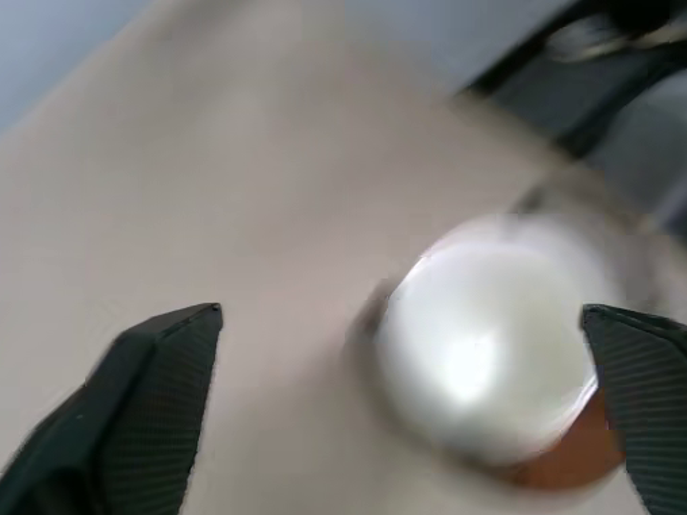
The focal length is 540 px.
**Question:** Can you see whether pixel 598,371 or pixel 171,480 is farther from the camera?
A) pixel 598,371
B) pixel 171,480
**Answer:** A)

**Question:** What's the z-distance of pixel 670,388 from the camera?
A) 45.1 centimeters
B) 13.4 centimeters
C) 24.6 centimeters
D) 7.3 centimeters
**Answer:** D)

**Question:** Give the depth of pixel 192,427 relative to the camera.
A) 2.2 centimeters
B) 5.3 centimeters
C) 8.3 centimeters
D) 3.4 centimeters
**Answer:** C)

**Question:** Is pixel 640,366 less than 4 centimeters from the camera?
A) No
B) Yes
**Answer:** A)

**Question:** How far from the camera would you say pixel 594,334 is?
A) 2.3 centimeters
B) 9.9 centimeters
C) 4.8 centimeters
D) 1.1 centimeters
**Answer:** B)

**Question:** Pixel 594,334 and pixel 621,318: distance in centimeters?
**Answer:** 0.9 centimeters

